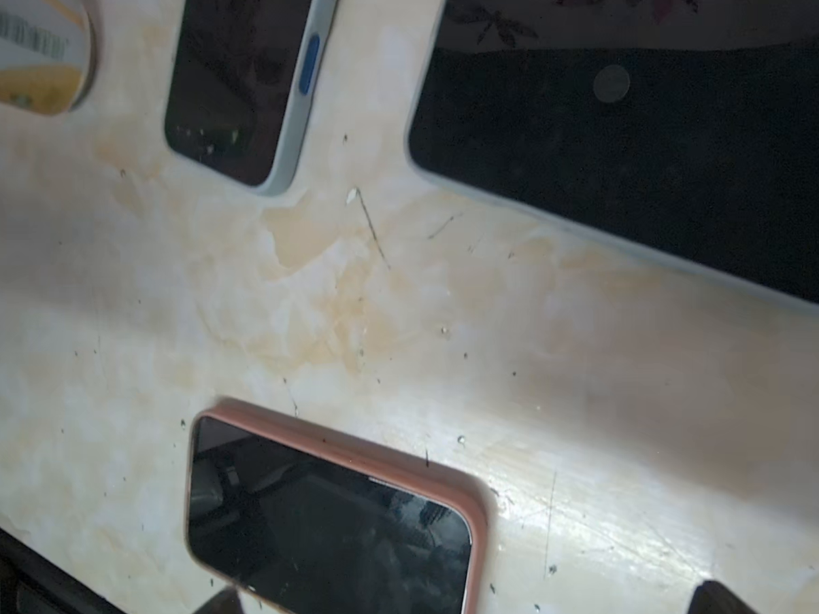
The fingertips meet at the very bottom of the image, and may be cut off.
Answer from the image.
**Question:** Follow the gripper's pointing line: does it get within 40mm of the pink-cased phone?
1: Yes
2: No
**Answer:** 2

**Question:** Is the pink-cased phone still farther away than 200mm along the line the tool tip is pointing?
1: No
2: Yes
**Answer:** 1

